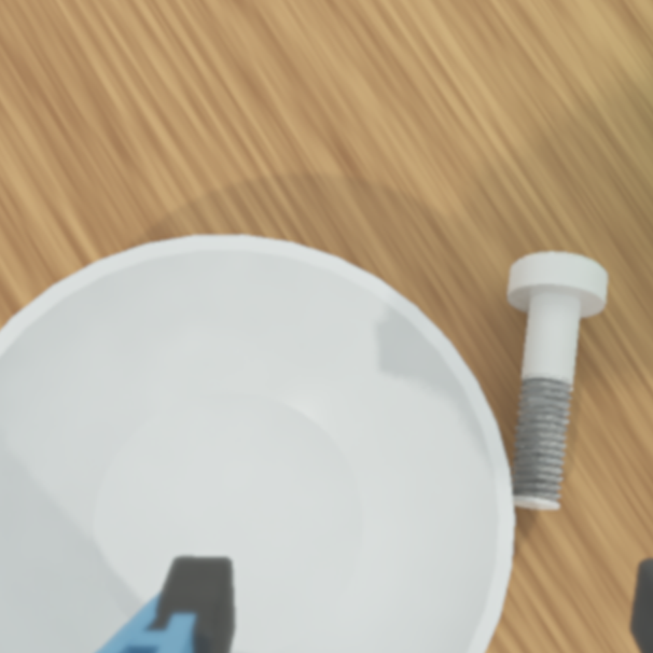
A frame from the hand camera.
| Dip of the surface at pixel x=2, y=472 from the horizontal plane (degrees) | 55 degrees |
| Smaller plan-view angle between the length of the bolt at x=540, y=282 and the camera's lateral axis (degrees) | 81 degrees |
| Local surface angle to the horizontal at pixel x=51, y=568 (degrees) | 41 degrees |
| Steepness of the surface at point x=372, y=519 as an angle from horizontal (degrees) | 31 degrees |
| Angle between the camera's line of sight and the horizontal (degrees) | 73 degrees |
